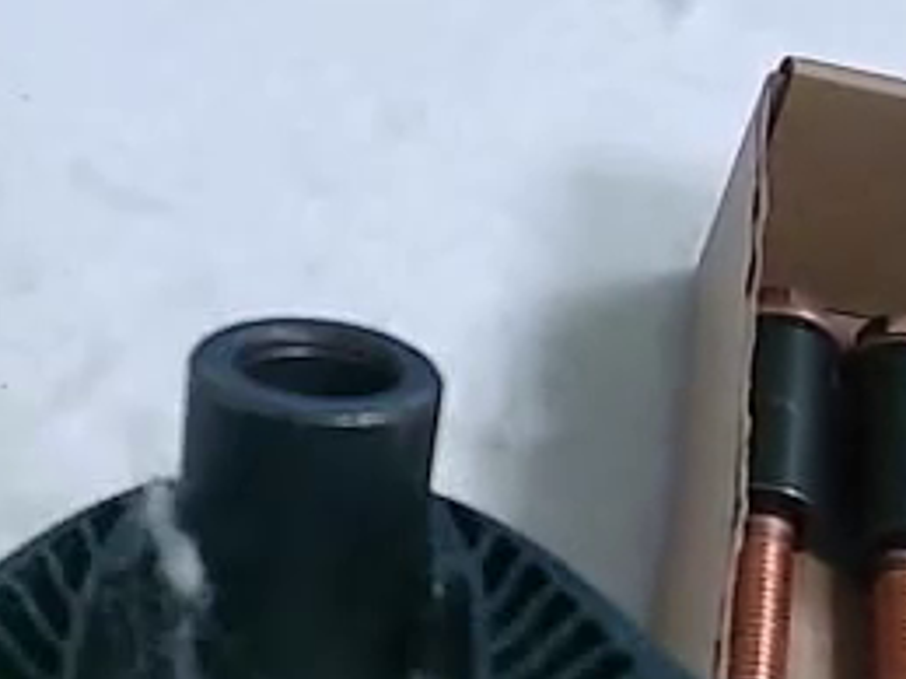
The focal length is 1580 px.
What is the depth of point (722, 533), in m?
0.203
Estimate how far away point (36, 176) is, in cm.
29.1
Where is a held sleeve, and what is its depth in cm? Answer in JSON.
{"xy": [313, 432], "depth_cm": 12.0}
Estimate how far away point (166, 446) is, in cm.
25.5
